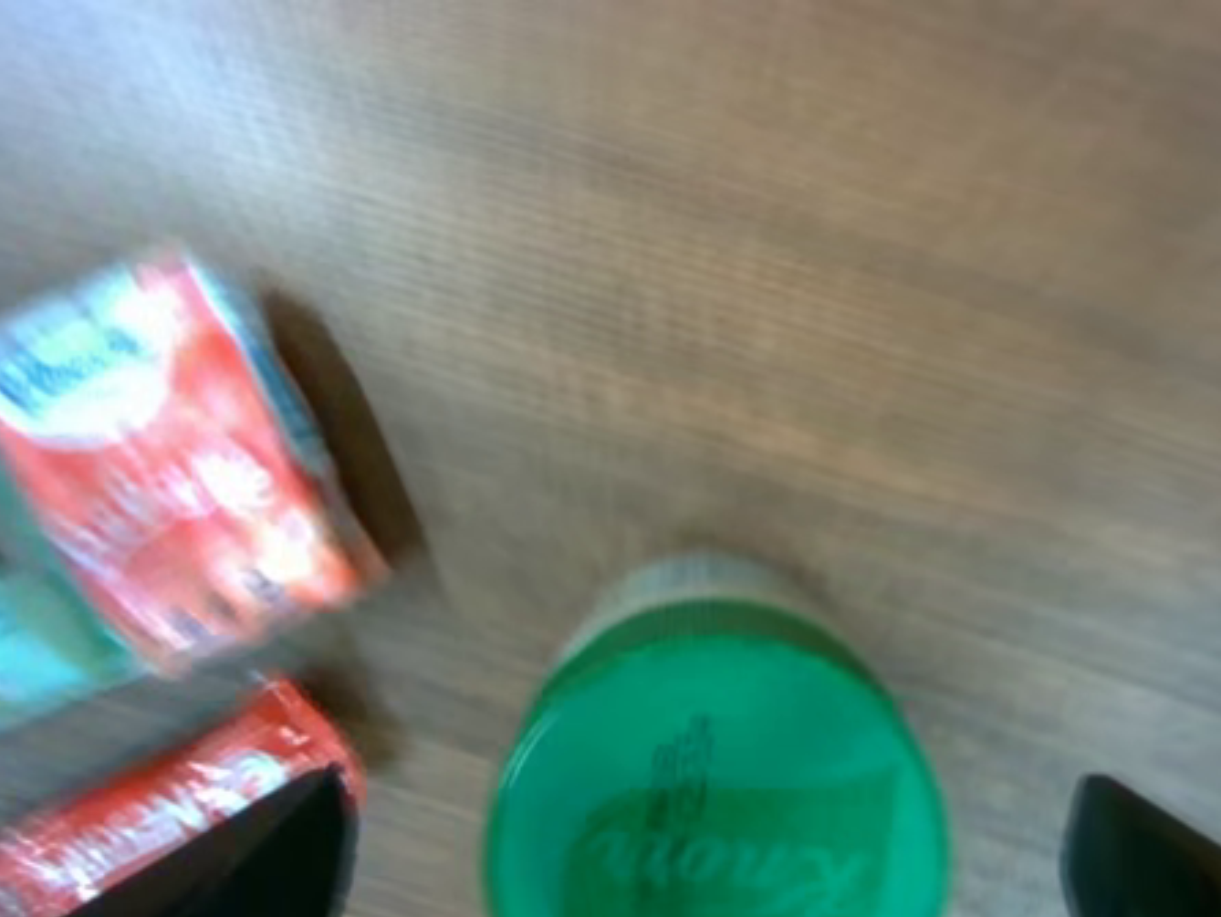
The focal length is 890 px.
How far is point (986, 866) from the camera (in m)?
0.210
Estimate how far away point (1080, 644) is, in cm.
20.7
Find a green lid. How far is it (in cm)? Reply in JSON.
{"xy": [721, 838], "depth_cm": 11.7}
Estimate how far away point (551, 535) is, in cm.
20.3
